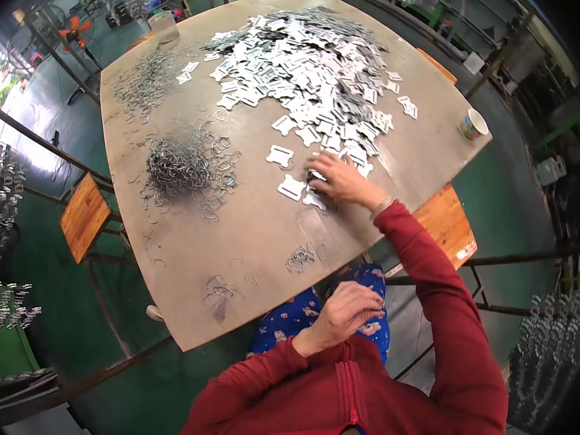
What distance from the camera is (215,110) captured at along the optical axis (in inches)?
20.27

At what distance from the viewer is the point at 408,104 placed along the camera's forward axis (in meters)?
0.54

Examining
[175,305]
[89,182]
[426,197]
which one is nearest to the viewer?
[175,305]

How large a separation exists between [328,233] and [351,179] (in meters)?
0.13

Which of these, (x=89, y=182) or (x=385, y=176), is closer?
(x=385, y=176)

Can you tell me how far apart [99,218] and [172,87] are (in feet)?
1.79

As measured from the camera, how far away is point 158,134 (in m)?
0.50

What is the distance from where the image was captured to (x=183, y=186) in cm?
44.9

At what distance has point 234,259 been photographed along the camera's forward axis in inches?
17.27

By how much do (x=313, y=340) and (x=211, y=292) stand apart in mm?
230

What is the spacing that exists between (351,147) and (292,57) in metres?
0.31

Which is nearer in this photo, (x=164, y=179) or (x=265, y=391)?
(x=265, y=391)

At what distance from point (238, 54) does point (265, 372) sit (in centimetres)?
81.7

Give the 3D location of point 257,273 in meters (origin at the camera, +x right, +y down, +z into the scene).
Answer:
(-0.066, 0.112, 0.435)

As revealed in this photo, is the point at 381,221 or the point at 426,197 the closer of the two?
the point at 381,221

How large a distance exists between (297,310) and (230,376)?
0.28 m

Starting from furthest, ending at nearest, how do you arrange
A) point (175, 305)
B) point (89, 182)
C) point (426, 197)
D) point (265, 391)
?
point (89, 182), point (426, 197), point (175, 305), point (265, 391)

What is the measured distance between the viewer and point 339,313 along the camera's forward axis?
0.29 m

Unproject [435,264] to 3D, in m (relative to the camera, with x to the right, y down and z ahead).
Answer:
(0.223, 0.069, 0.280)

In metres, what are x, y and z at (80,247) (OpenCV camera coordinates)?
(-0.808, 0.112, 0.571)

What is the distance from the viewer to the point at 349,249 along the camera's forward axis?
1.483ft

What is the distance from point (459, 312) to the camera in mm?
211

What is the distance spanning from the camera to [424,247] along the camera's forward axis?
298 millimetres
